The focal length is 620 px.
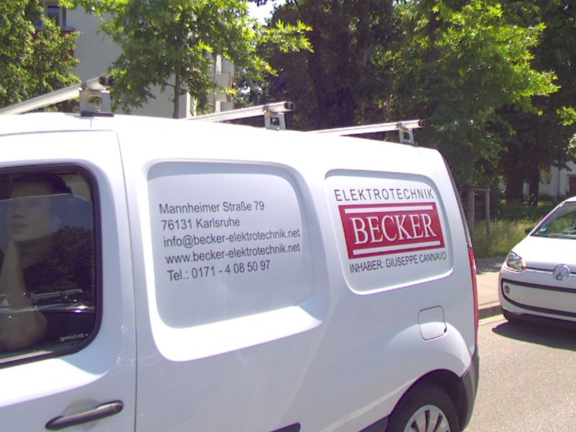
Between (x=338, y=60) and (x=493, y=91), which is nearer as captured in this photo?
(x=493, y=91)

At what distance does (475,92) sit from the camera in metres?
13.4

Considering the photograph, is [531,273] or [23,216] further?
[531,273]

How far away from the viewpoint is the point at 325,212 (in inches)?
102

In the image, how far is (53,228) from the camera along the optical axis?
1.97 meters

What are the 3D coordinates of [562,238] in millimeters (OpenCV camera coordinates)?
(3003, 229, 7047)

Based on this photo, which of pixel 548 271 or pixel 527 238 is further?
pixel 527 238

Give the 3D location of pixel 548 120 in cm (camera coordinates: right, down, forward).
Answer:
(1057, -379, 2591)

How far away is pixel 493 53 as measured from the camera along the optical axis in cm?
1284

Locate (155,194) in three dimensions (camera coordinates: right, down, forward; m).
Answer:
(-0.45, -0.07, 2.05)

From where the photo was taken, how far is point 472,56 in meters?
13.4

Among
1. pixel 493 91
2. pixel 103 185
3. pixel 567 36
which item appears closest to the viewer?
pixel 103 185

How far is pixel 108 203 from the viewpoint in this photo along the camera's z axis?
1888mm

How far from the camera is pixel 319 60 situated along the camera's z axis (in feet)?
53.3

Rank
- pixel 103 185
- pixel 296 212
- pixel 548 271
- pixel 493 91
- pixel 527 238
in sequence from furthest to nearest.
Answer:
pixel 493 91 → pixel 527 238 → pixel 548 271 → pixel 296 212 → pixel 103 185

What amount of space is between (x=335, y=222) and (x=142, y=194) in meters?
0.89

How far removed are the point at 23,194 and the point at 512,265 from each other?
619 centimetres

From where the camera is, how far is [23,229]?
2.00m

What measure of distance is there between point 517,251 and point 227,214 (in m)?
5.52

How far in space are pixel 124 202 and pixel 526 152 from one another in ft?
98.2

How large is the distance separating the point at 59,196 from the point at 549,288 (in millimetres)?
5800

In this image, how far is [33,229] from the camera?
77.8 inches

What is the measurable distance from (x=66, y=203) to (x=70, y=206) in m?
0.02
